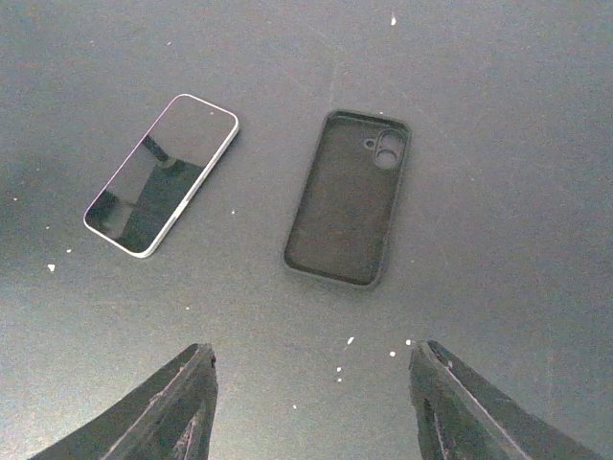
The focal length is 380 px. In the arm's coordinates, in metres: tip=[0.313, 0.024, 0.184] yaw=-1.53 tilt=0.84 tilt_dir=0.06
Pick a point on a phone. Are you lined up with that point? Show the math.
Phone: at (151, 187)
Where the gripper would land, going straight down: (320, 374)
Gap right in the picture ≈ -0.139 m
Gap up in the picture ≈ 0.148 m
Picture right, in the arm's axes = (cos(yaw), sin(yaw)) = (cos(-1.53), sin(-1.53)) = (0.041, -0.999)
Picture up, in the arm's axes = (-sin(yaw), cos(yaw)) = (0.999, 0.041)
Move = gap right × picture right + gap up × picture up = -0.139 × (0.041, -0.999) + 0.148 × (0.999, 0.041) = (0.142, 0.145) m
New position = tip + move = (0.313, 0.024) + (0.142, 0.145) = (0.455, 0.169) m
Distance to move = √(0.142² + 0.145²) = 0.203 m
Lined up (within 0.02 m)? 0.203 ≥ 0.02, so no
